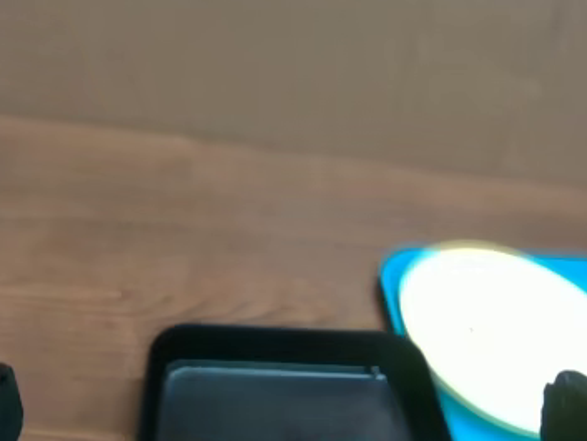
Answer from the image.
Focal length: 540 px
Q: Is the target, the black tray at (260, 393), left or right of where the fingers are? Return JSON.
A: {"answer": "left"}
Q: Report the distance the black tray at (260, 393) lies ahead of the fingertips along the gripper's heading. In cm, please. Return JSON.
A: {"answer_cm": 20.5}
